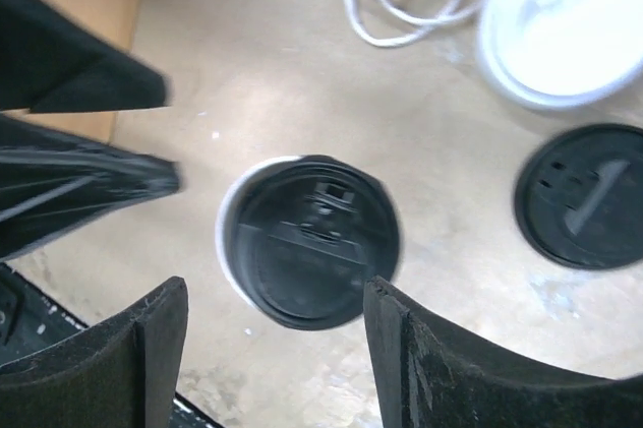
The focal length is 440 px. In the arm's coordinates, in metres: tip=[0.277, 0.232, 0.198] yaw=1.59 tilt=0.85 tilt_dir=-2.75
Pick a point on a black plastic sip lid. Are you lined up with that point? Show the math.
Black plastic sip lid: at (314, 234)
Going straight down, the gripper lands at: (334, 253)
Error right in the picture ≈ -0.010 m
Error up in the picture ≈ 0.009 m
Picture right, in the arm's axes = (cos(yaw), sin(yaw)) = (cos(1.59), sin(1.59)) = (-0.019, 1.000)
Picture up, in the arm's axes = (-sin(yaw), cos(yaw)) = (-1.000, -0.019)
Move = error right * picture right + error up * picture up = -0.010 * (-0.019, 1.000) + 0.009 * (-1.000, -0.019) = (-0.009, -0.010) m
Goal = tip + move = (0.277, 0.232) + (-0.009, -0.010) = (0.268, 0.222) m
Length of the move = sqrt((-0.009)^2 + (-0.010)^2) = 0.013 m
Lined up (within 0.02 m)? 0.013 < 0.02, so yes
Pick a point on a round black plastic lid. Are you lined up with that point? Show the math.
Round black plastic lid: at (602, 193)
Going straight down, the gripper lands at: (334, 253)
Error right in the picture ≈ 0.134 m
Error up in the picture ≈ 0.027 m
Picture right, in the arm's axes = (cos(yaw), sin(yaw)) = (cos(1.59), sin(1.59)) = (-0.019, 1.000)
Picture up, in the arm's axes = (-sin(yaw), cos(yaw)) = (-1.000, -0.019)
Move = error right * picture right + error up * picture up = 0.134 * (-0.019, 1.000) + 0.027 * (-1.000, -0.019) = (-0.030, 0.133) m
Goal = tip + move = (0.277, 0.232) + (-0.030, 0.133) = (0.247, 0.365) m
Length of the move = sqrt((-0.030)^2 + 0.133^2) = 0.136 m
Lined up (within 0.02 m)? 0.136 >= 0.02, so no
